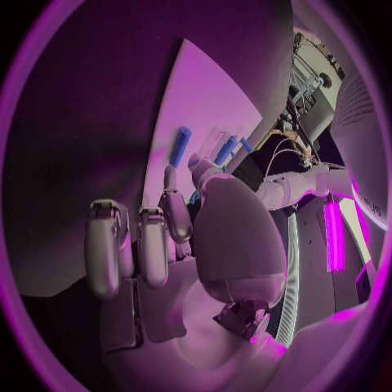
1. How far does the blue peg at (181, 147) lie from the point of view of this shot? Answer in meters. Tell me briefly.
Roughly 0.13 m.
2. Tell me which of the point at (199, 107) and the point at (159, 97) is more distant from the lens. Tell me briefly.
Farther: the point at (199, 107)
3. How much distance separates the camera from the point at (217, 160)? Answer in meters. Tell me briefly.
Its depth is about 0.24 m.
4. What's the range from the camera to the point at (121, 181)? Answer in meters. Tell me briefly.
I'd say 0.12 m.
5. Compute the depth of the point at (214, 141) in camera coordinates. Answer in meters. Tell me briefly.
The depth is 0.19 m.
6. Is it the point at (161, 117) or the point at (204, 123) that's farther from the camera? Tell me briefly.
I'd go with the point at (204, 123).
